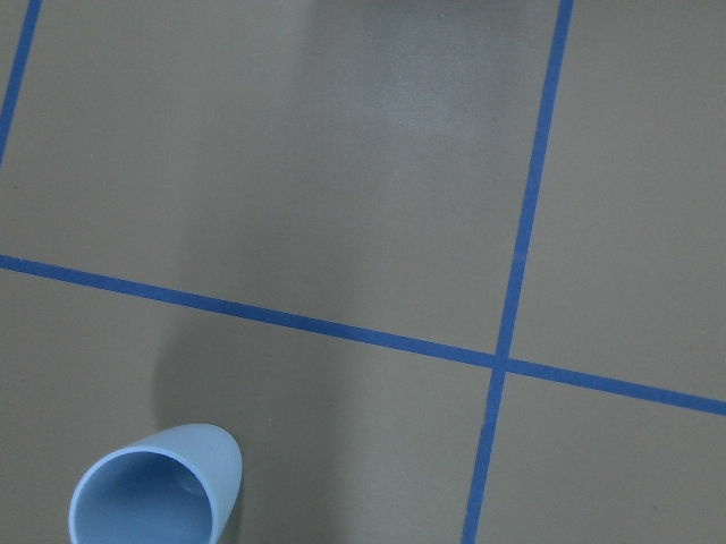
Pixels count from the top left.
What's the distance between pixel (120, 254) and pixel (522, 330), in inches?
Around 11.8 in.
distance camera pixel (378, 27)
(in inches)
About 15.5 in from the camera.
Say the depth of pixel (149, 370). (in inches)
Pixel (149, 370) sits about 15.1 in away.
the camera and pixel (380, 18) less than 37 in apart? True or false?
True.
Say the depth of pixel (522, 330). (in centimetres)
38.0 cm, roughly.
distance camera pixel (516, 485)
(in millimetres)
It's 375 mm away.
